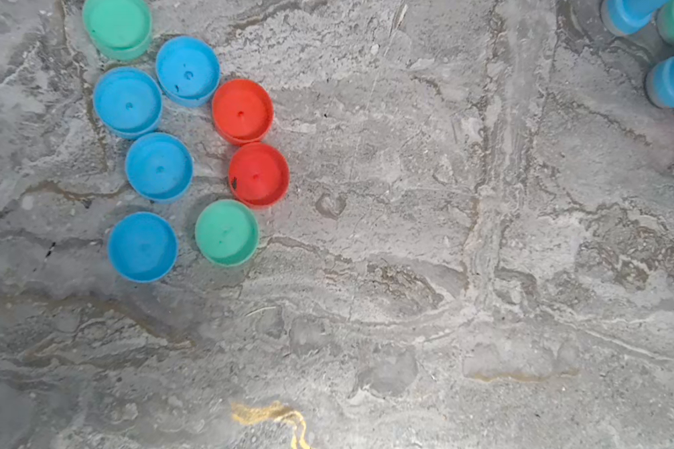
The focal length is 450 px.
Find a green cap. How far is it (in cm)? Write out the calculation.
Location: (115, 10)
Endpoints: (91, 38), (146, 6)
Size in pixels = √((146 − 91)² + (38 − 6)²) = 64 px
Real size ≈ 2.6 cm
Distance = focal length × real size / size in pixels = 450 × 2.6 / 64 = 18.3 cm
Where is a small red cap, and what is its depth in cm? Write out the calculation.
Location: (258, 167)
Endpoints: (228, 175), (289, 175)
Size in pixels = 289 − 228 = 61 px
Real size ≈ 2.6 cm
Distance = focal length × real size / size in pixels = 450 × 2.6 / 61 = 19.2 cm
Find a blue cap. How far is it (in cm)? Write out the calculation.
Location: (128, 100)
Endpoints: (106, 124), (151, 79)
Size in pixels = √((151 − 106)² + (124 − 79)²) = 64 px
Real size ≈ 2.6 cm
Distance = focal length × real size / size in pixels = 450 × 2.6 / 64 = 18.3 cm
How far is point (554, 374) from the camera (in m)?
0.232
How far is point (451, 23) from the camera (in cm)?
23.6
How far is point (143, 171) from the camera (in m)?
0.185
